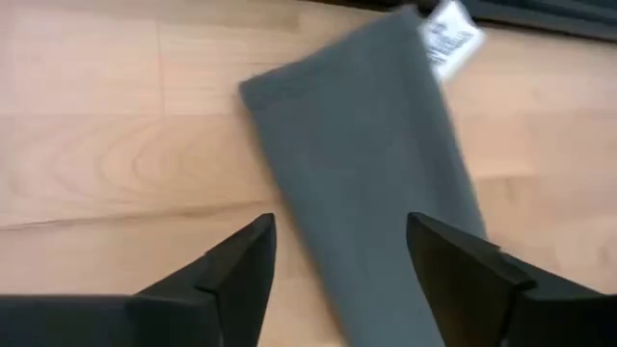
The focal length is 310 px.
Range to the surface at (504, 168)?
A: 35.5 cm
B: 24.7 cm
B
Range to the surface at (576, 216)?
A: 13.1 cm
B: 28.5 cm
B
Range to the surface at (2, 179)?
A: 29.2 cm
B: 13.4 cm
B
Range to the surface at (528, 79)?
A: 35.4 cm
B: 25.3 cm
B
Range to the surface at (196, 157)?
A: 34.2 cm
B: 16.3 cm
B
Range to the surface at (238, 106)?
A: 16.9 cm
B: 30.7 cm
A
How far does the surface at (439, 166) lie from the point of view of this shot?
A: 45.9 cm
B: 21.4 cm
B
Determine the distance from the surface at (2, 179) to the surface at (238, 106).
A: 43.2 cm
B: 5.4 cm
C: 21.6 cm
D: 10.8 cm
D
